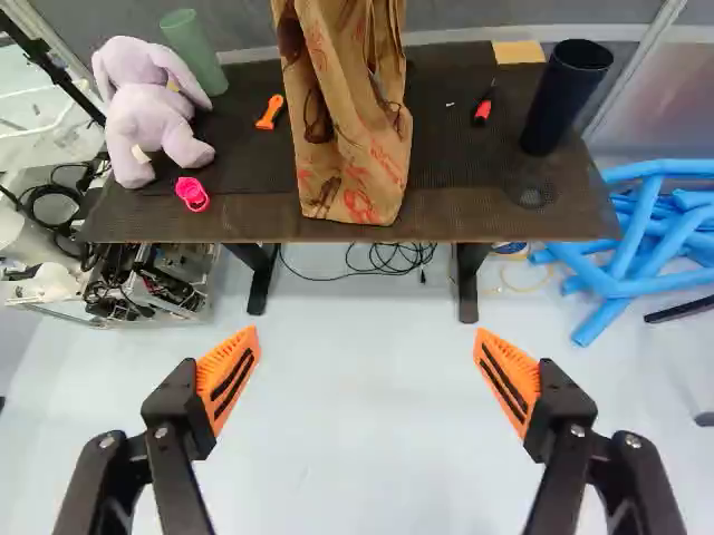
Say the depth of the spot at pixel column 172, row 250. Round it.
98cm.
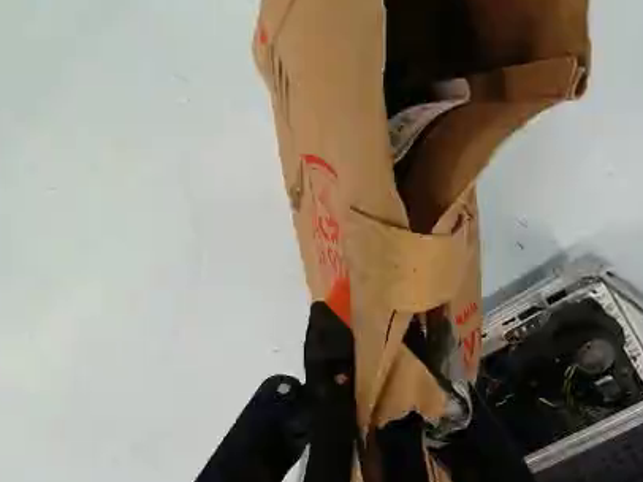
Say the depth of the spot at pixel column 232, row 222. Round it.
66cm.
